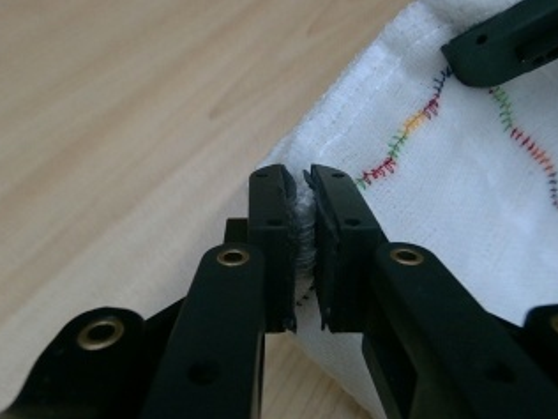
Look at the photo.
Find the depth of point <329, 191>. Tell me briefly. The estimated depth of point <329, 191> from the camera is 9.1 cm.
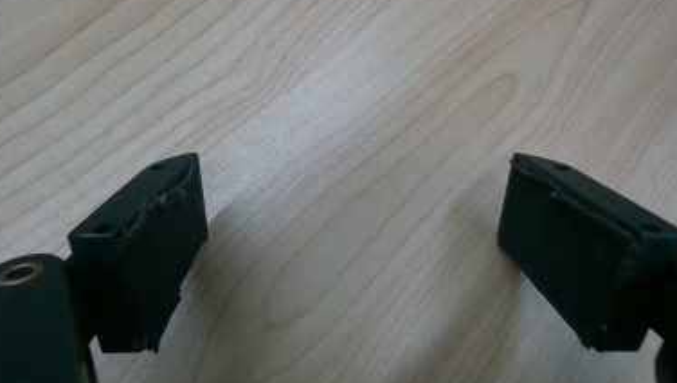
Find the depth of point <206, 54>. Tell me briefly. The estimated depth of point <206, 54> from the camera is 12.3 cm.
